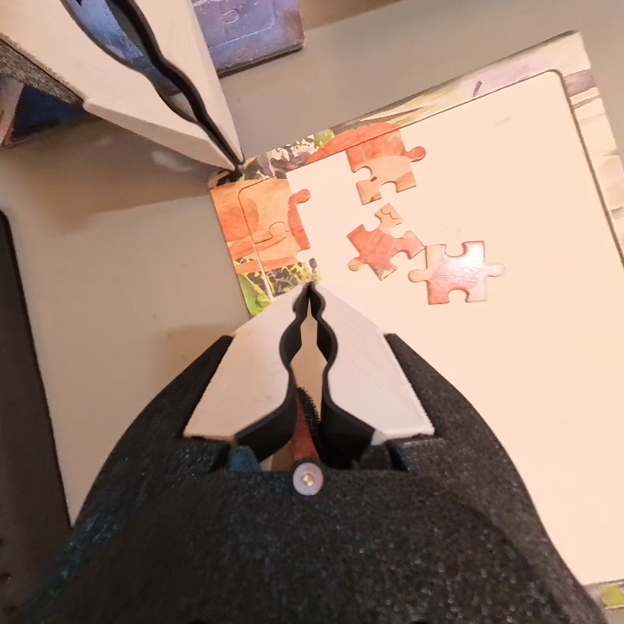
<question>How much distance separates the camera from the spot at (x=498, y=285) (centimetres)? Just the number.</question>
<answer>14.6</answer>
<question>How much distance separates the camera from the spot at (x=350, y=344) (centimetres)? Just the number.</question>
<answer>9.1</answer>
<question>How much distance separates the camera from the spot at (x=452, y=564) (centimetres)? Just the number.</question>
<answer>4.1</answer>
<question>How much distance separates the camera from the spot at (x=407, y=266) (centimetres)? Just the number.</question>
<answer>15.2</answer>
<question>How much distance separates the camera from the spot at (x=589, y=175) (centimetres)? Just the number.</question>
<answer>13.9</answer>
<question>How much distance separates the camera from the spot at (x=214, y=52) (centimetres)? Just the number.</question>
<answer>15.9</answer>
